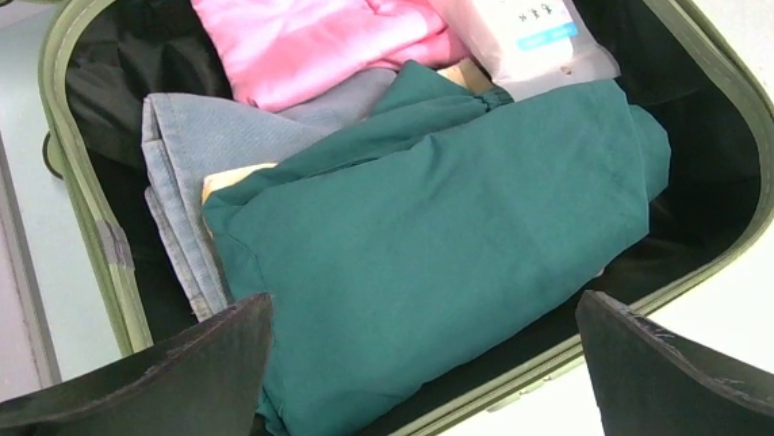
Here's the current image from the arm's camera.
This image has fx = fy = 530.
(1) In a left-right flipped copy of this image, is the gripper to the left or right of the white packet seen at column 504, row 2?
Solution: Right
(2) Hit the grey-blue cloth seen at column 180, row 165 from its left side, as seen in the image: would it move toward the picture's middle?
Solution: Yes
